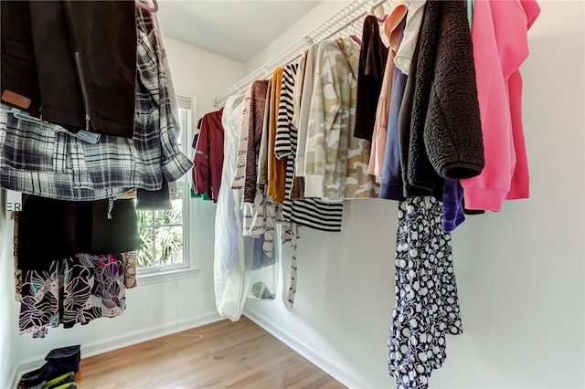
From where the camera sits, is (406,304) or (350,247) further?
(350,247)

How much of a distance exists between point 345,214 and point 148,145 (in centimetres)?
108

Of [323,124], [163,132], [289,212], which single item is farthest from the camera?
[289,212]

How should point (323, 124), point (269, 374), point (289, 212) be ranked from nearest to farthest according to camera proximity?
1. point (323, 124)
2. point (289, 212)
3. point (269, 374)

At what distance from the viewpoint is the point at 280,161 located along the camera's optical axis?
1288mm

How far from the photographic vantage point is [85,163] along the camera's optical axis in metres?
0.77

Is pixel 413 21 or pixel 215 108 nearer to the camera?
pixel 413 21

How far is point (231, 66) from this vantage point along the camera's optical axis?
2.54 m

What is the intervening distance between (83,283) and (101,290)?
0.33 feet

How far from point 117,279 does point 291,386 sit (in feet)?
3.87

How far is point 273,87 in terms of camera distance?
4.37 feet

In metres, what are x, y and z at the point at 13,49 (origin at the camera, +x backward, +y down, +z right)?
(-0.60, -0.32, -0.61)

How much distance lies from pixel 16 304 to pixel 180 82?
1841 millimetres

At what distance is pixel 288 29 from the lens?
6.84 feet

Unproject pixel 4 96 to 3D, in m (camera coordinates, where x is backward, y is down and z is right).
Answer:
(-0.59, -0.21, -0.62)

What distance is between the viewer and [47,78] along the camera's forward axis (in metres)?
0.63

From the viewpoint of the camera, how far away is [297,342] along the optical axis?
6.29ft

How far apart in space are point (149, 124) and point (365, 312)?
1350mm

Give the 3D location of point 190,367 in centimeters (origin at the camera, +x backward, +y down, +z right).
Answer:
(-173, 110, -64)

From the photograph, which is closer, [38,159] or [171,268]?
[38,159]

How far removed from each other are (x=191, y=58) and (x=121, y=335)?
7.30ft

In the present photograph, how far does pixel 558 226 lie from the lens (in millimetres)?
879

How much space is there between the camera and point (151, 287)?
2133mm
